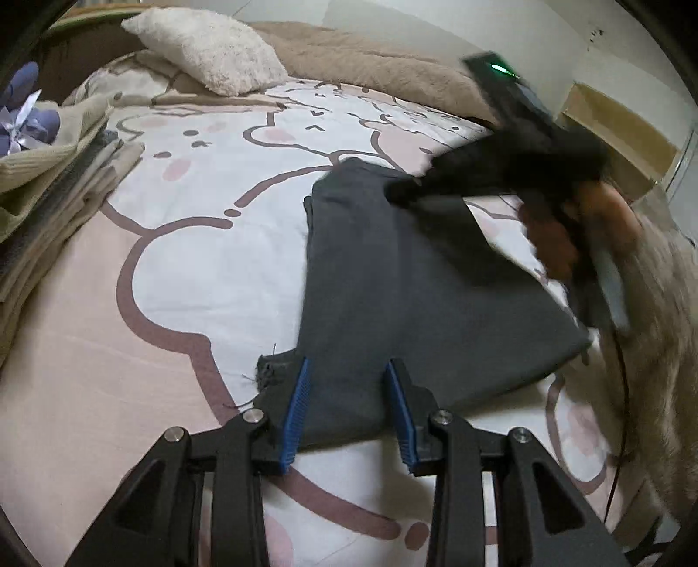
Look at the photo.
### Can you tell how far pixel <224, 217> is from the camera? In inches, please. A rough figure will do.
7 inches

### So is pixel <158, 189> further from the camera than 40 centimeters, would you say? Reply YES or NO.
NO

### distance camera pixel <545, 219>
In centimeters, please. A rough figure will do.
13 centimeters

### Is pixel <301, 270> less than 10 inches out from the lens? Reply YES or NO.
YES

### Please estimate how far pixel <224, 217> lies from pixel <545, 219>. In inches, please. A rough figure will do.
9 inches

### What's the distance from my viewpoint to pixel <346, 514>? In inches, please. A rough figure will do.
3 inches

